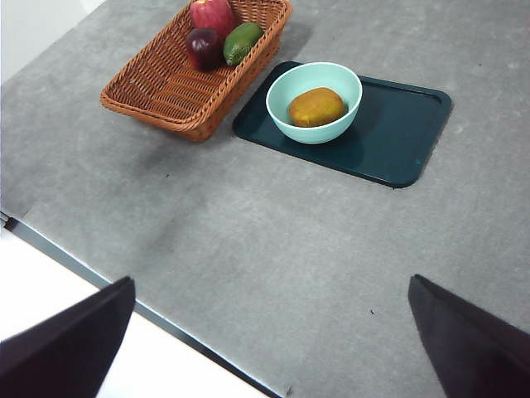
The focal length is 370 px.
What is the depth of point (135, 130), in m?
0.583
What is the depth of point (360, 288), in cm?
38.0
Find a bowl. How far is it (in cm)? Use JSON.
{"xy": [281, 108], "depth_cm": 49.6}
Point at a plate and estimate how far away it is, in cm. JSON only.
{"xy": [406, 125], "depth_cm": 48.2}
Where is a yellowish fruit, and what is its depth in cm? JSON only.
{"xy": [315, 108], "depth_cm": 46.7}
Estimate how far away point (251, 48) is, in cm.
56.3
